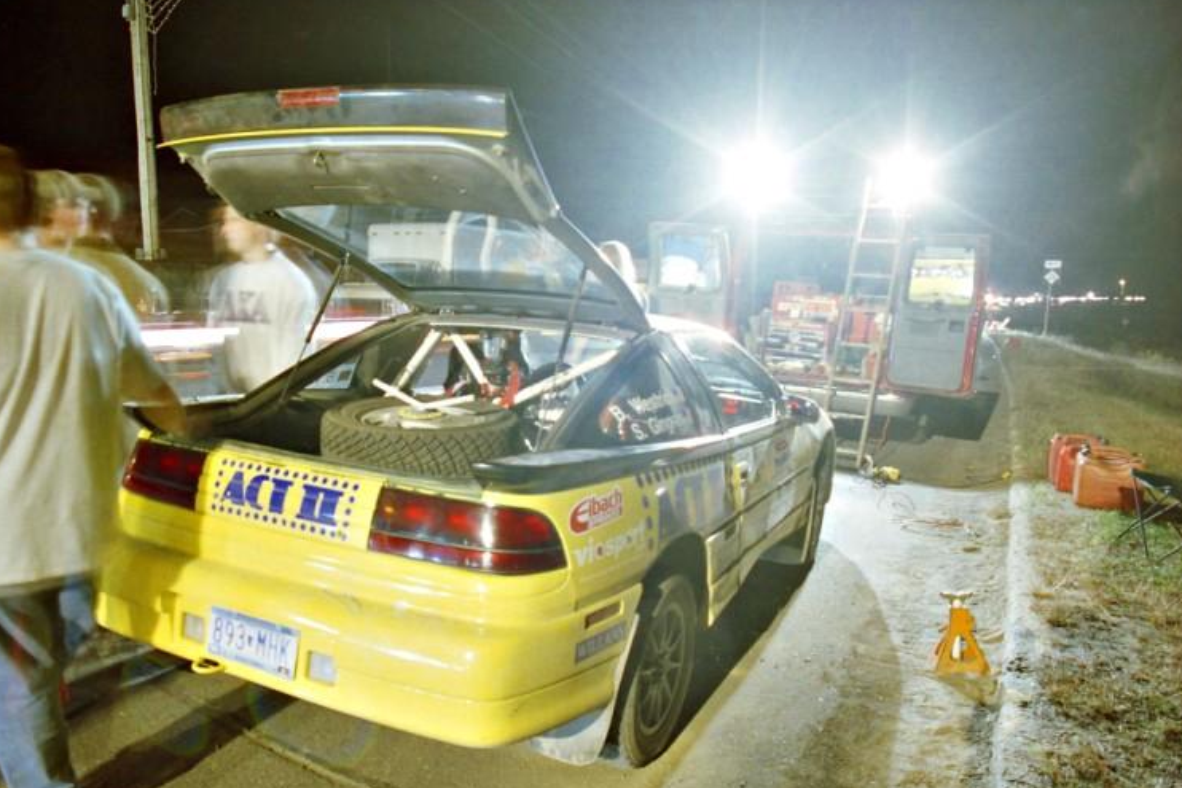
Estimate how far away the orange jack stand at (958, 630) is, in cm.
412.5
